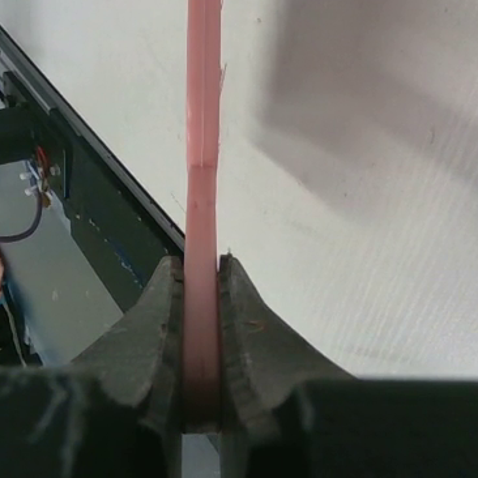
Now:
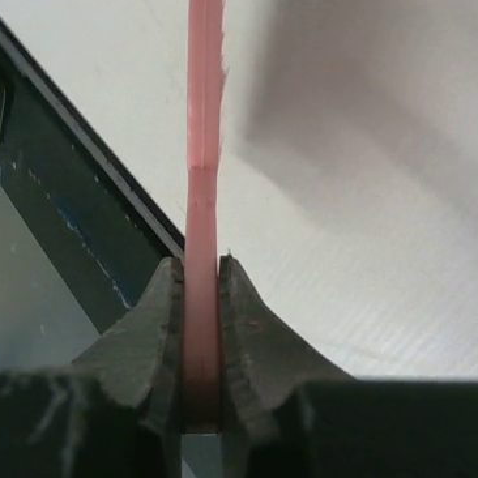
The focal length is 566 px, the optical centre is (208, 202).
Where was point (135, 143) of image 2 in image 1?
[161, 179]
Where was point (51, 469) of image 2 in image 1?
on the gripper
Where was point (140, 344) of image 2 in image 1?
on the gripper
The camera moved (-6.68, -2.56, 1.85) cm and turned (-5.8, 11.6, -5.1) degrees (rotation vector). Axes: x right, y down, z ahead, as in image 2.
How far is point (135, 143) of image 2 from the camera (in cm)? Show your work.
Same point in image 1: (161, 179)
Lens distortion: small
Without the rotation = (161, 179) rotated by (5.8, -11.6, 5.1) degrees = (46, 109)
Disparity in x = 46 - 135 = -89 px
Pixels from centre = 46 - 208 = -162 px
Depth = (focal length * move right - pixels from centre * move ahead) / disparity = (566 * (-6.68) - (-162) * 1.85) / (-89) = (-3780.88 - (-299.7)) / (-89) = -3481.18 / (-89) = 39.1 cm
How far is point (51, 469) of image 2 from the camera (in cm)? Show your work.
Same point in image 1: it moves with the camera, so can't triangulate
Depth by eye: about 3.1 cm
